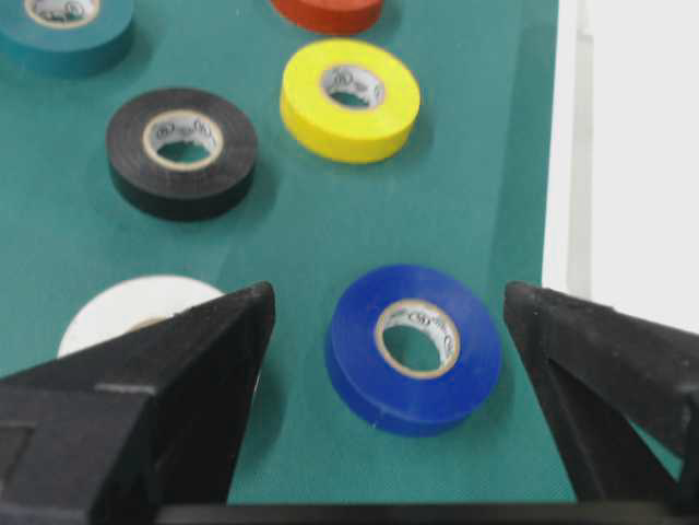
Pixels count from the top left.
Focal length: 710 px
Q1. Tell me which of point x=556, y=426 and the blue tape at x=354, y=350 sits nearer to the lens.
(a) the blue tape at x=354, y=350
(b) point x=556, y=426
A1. (b)

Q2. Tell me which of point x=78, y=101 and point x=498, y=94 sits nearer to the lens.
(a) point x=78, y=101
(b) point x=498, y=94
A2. (a)

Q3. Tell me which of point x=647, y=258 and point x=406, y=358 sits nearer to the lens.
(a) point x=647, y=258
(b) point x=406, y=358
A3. (b)

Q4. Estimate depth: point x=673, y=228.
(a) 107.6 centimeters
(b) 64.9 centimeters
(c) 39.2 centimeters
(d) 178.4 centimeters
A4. (c)

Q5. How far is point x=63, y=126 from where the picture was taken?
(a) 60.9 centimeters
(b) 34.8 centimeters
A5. (b)

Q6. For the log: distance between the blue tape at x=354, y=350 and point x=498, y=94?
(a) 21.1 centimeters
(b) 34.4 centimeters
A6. (a)

